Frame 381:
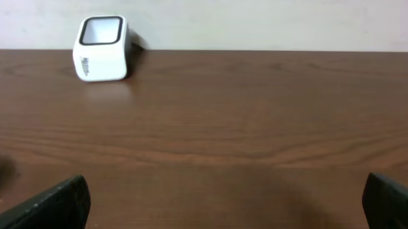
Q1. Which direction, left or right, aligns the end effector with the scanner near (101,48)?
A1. Left

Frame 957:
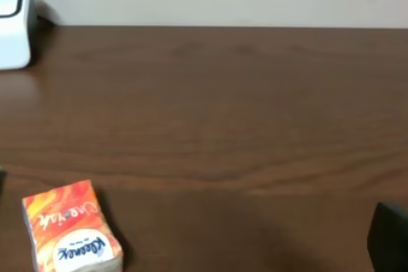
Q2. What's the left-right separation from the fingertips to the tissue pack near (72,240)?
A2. Left by 6.1 cm

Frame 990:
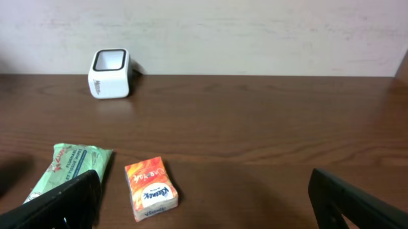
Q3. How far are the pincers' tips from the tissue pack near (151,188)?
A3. 17.1 cm

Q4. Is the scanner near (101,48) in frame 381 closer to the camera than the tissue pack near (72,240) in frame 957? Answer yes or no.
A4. No

